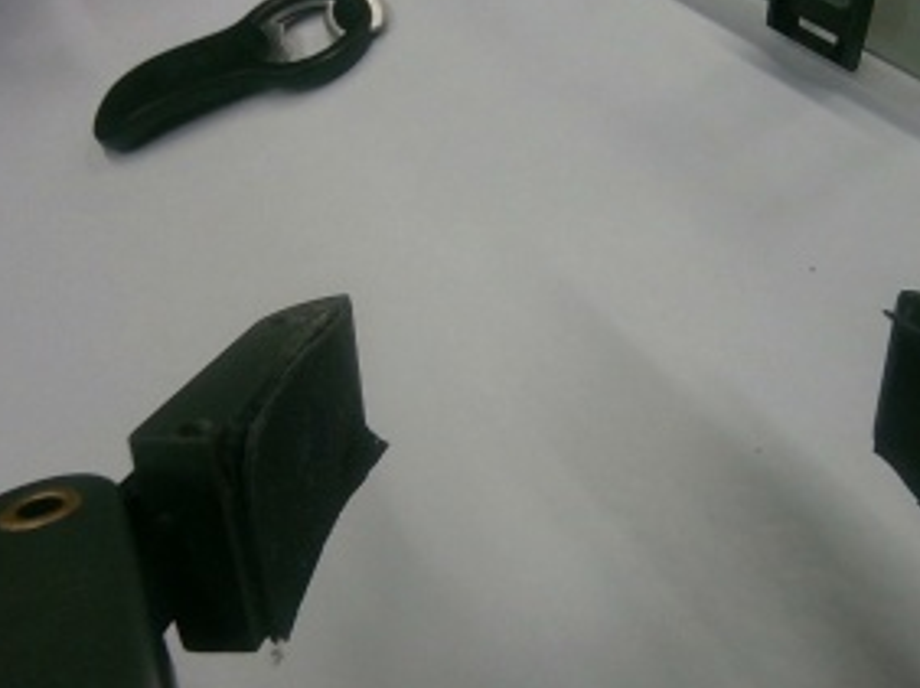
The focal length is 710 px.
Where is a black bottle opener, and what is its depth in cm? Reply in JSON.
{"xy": [256, 57], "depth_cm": 21.7}
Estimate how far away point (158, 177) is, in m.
0.22
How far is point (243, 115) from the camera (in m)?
0.22
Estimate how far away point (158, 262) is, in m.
0.20
